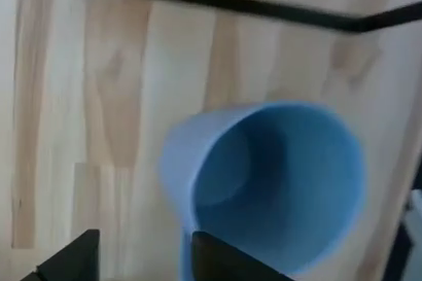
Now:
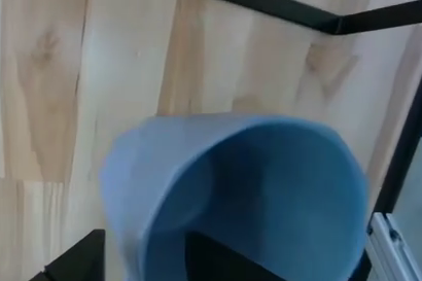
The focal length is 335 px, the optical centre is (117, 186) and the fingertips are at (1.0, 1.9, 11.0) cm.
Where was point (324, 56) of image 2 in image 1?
[349, 52]
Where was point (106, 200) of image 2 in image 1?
[160, 177]
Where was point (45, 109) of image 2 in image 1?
[116, 110]
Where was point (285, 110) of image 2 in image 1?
[314, 99]
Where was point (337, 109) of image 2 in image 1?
[364, 97]
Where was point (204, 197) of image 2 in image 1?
[244, 174]
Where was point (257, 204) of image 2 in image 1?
[285, 174]
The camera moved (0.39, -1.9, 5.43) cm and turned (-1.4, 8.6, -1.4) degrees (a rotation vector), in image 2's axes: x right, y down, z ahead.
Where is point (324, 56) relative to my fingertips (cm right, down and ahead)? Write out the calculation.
In image 1: (349, 52)
Lens distortion: small
Corrected for the turn = (349, 52) rotated by (1.4, -8.6, 1.4) degrees = (286, 59)
Shift in x = 286 − 324 = -38 px
Pixels from centre = 286 − 117 = 169 px
Depth = (focal length × move right − pixels from centre × move ahead) / shift = (335 × 0.39 − 169 × 5.43) / (-38) = (130.65 − 917.67) / (-38) = -787.02 / (-38) = 20.7 cm
Right of the camera ≈ 13.0 cm
Down from the camera ≈ -8.2 cm
From the fingertips = (right, down, depth) − fingertips = (13.0, -8.2, 20.7) − (1.0, 1.9, 11.0) = (12.0, -10.1, 9.7) cm
Between the fingers? no
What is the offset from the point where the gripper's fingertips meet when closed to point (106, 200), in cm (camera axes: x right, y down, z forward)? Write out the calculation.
In image 1: (160, 177)
Lens distortion: small
Corrected for the turn = (160, 177) rotated by (1.4, -8.6, 1.4) degrees = (110, 169)
Shift in y = 169 − 200 = -31 px
Pixels from centre = 169 − 186 = -17 px
Depth = (focal length × move down − pixels from centre × move ahead) / shift = (335 × (-1.9) − (-17) × 5.43) / (-31) = (-636.5 − (-92.31)) / (-31) = -544.19 / (-31) = 17.6 cm
Right of the camera = (x − centre x) × depth / focal length = (106 − 117) × 17.6 / 335 = -0.6 cm
Down from the camera = (y − centre y) × depth / focal length = (200 − 186) × 17.6 / 335 = 0.7 cm
From the fingertips = (right, down, depth) − fingertips = (-0.6, 0.7, 17.6) − (1.0, 1.9, 11.0) = (-1.6, -1.2, 6.6) cm
Between the fingers? no
